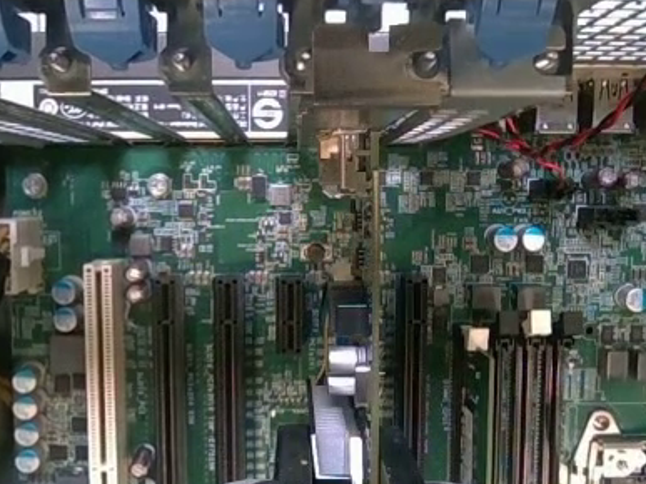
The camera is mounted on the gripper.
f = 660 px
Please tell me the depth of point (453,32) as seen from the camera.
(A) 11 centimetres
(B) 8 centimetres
A
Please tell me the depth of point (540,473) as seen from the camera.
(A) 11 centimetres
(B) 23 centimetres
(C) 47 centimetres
B
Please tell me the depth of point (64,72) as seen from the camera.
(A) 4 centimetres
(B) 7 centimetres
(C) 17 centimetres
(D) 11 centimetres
D
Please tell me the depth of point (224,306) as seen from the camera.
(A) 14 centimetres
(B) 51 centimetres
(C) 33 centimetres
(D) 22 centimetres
D
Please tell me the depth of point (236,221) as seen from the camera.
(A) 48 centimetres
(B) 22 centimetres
B
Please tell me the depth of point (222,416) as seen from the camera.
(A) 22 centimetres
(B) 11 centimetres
A
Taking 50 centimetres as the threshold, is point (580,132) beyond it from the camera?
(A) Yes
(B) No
B
